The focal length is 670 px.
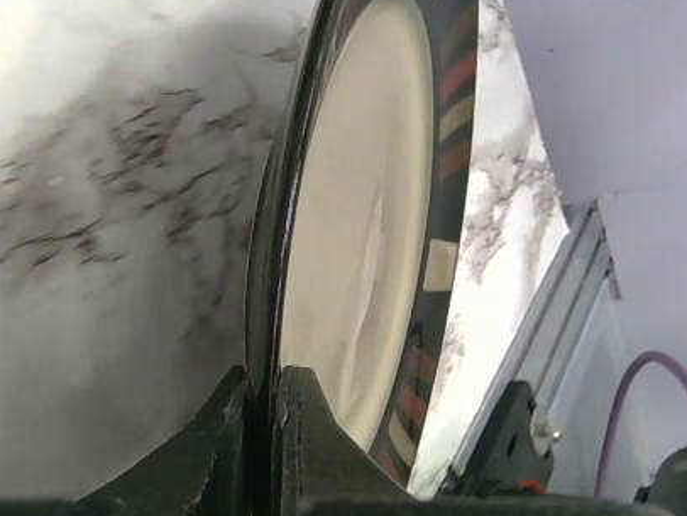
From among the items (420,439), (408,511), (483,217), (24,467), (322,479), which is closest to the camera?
(408,511)

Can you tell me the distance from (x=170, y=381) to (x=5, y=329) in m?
0.052

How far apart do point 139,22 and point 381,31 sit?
7.2 cm

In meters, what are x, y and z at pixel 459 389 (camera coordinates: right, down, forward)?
(0.059, 0.068, 0.341)

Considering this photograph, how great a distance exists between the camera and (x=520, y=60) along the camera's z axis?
18.08 inches

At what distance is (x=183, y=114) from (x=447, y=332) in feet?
0.599

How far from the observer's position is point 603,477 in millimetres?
508

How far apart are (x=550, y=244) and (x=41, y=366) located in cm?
38.3

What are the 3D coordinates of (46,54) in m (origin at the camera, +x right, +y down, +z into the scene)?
(-0.077, -0.053, 0.171)

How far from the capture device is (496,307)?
38.9cm

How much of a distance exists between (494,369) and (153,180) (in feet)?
0.811

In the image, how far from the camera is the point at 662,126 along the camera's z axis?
1.585 ft

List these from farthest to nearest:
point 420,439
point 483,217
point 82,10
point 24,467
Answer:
point 483,217 → point 420,439 → point 82,10 → point 24,467

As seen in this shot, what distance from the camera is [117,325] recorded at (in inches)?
7.05

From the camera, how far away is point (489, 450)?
34.4 cm

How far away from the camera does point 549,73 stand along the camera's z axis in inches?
19.67

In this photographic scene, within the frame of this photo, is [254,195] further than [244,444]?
Yes

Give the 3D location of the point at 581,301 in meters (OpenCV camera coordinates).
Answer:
(0.179, 0.034, 0.510)

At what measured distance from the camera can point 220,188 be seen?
0.714 ft

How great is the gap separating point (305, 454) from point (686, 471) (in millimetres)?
246

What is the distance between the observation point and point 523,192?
1.450 feet

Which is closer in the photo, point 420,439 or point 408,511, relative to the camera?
point 408,511

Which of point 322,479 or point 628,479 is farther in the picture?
point 628,479
